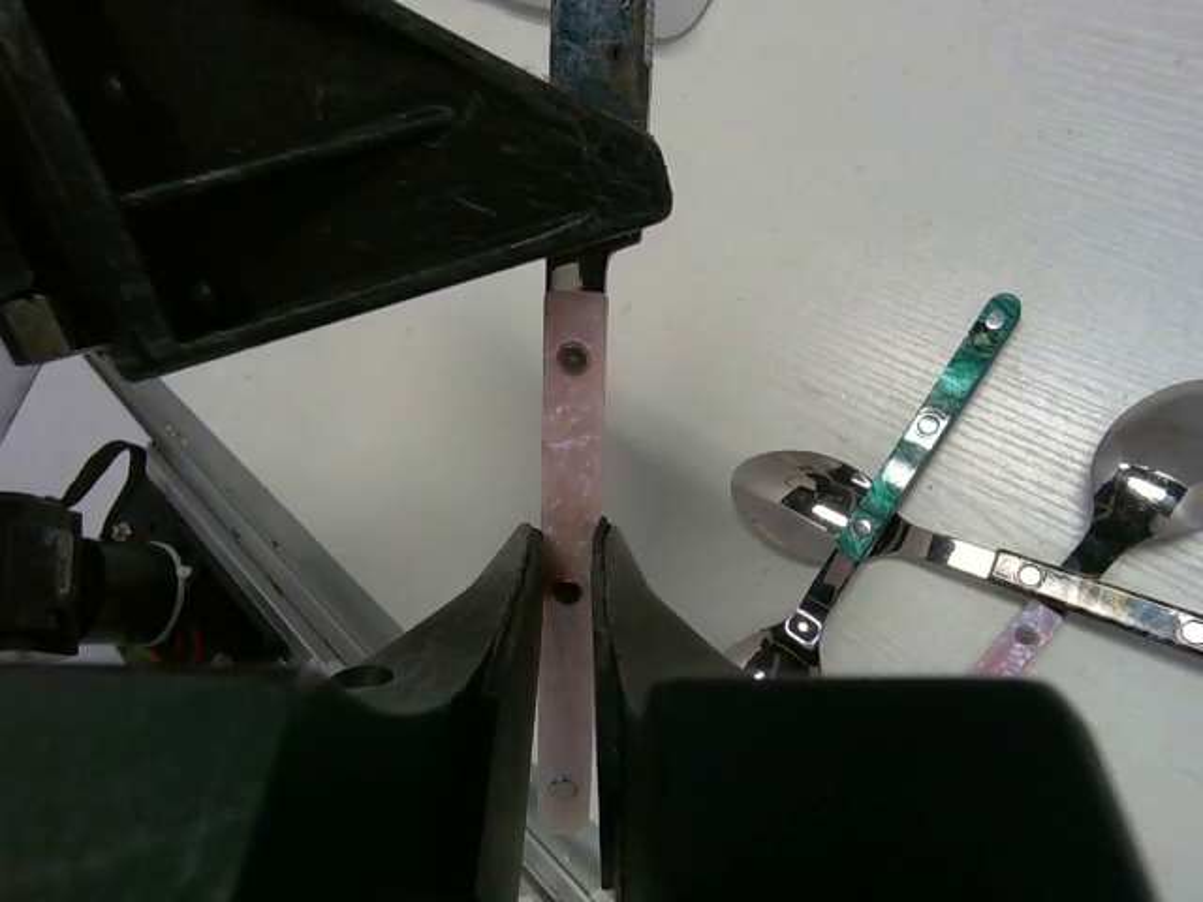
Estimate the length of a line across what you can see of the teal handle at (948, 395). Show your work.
Real span ≈ 11.4 cm
Edges: (847, 553), (1012, 297)
Span in pixels = √((1012 − 847)² + (553 − 297)²) = 305 px
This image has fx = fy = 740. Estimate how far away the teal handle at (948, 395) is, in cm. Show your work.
Depth = focal length × real span / span in pixels = 740 × 11.4 / 305 = 27.7 cm
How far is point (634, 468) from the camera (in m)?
0.343
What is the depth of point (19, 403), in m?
0.628
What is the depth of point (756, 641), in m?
0.292
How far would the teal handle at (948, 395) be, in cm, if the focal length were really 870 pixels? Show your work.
Depth = focal length × real span / span in pixels = 870 × 11.4 / 305 = 32.5 cm
